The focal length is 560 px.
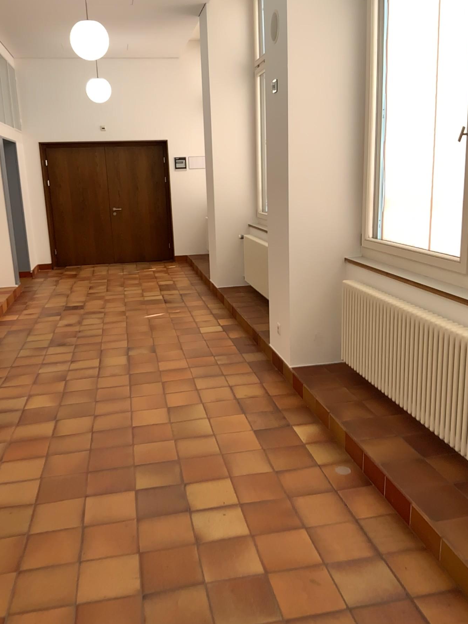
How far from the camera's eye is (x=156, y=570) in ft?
7.63

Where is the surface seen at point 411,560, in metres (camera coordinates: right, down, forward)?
(0.73, 1.02, 2.36)

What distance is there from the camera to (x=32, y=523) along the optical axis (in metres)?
2.65

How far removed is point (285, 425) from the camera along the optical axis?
11.8 feet

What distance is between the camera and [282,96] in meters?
4.02

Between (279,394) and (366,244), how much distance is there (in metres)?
1.26

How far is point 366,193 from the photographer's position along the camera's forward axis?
4.09 m

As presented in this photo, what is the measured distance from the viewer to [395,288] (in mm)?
3474

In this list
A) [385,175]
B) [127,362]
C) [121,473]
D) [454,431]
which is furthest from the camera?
[127,362]

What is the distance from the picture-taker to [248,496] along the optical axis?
2820 millimetres

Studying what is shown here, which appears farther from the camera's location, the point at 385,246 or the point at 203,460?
the point at 385,246

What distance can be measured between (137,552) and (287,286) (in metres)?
2.38

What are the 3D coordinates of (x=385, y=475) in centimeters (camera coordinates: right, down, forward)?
(74, 81, 280)

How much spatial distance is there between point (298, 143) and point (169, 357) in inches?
84.6

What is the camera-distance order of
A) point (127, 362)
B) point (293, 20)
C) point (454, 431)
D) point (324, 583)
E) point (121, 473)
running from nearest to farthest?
point (324, 583) < point (454, 431) < point (121, 473) < point (293, 20) < point (127, 362)

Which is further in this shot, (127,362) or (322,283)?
(127,362)

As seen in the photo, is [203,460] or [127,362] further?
[127,362]

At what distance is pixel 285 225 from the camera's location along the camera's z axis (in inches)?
167

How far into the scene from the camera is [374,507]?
2721mm

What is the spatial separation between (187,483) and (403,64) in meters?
3.17

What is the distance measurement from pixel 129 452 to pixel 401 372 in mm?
1645

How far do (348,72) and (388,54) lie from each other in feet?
1.04

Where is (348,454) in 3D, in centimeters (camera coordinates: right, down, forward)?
(64, 80, 317)
